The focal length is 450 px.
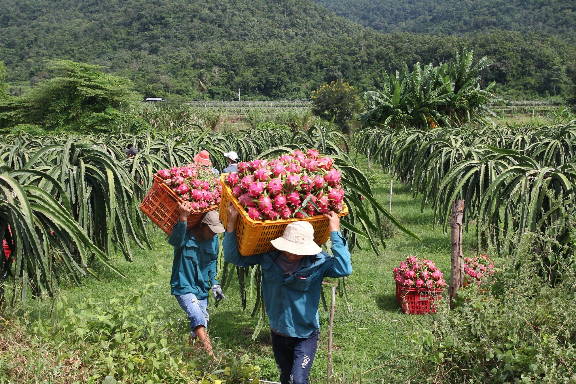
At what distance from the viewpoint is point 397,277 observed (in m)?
5.06

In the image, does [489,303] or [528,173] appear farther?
[528,173]

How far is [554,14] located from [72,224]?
89.2 meters

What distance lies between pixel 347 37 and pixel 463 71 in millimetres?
56332

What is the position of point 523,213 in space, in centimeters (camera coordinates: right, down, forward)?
(209, 19, 404)

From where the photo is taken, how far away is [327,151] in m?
4.34

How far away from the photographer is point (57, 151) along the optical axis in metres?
4.86

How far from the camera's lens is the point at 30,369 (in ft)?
7.50

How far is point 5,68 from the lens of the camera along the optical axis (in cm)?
6881

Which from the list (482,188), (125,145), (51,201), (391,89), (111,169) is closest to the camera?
(51,201)

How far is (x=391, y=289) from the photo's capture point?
5.72m

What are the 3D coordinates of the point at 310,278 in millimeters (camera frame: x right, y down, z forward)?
(138, 529, 2779)

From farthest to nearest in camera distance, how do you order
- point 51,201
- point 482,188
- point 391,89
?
point 391,89, point 482,188, point 51,201

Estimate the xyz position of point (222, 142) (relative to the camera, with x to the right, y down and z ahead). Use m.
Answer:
(-1.37, -1.04, 9.51)

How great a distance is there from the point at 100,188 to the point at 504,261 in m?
3.71

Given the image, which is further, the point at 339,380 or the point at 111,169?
the point at 111,169

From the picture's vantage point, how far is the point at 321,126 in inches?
185

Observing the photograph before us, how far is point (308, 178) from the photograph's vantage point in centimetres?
261

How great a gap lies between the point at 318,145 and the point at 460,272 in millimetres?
1691

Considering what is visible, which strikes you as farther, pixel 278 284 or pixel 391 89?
pixel 391 89

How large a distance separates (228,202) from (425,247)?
547 centimetres

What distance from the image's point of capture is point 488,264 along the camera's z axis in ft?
11.3

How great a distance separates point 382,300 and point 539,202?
84.2 inches
